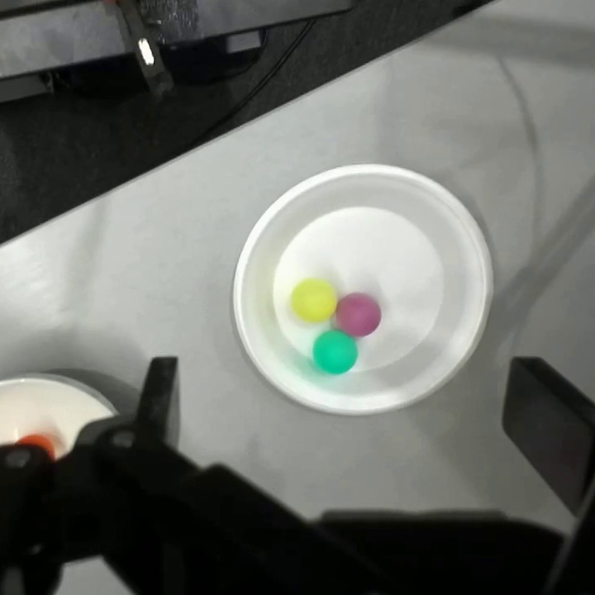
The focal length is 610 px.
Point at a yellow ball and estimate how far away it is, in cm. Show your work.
Pixel: (315, 299)
Endpoints: (291, 300), (336, 300)
Size in the image = 336 − 291 = 45 px
Real size ≈ 3.8 cm
Depth = focal length × real size / size in the image = 610 × 3.8 / 45 = 51.5 cm
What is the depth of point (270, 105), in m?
1.263
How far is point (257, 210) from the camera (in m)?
0.530
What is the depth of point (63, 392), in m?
0.549
